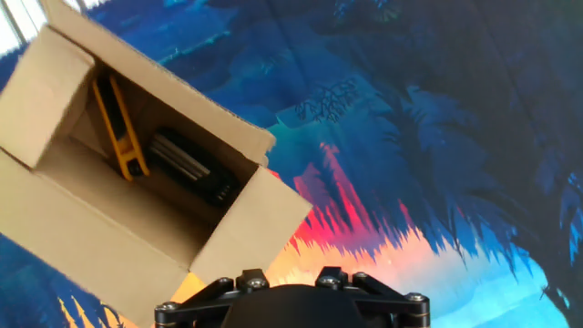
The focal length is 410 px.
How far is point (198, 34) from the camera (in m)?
0.476
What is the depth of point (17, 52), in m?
0.471
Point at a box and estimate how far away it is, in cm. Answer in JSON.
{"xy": [124, 233], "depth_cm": 33.4}
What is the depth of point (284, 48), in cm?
47.9
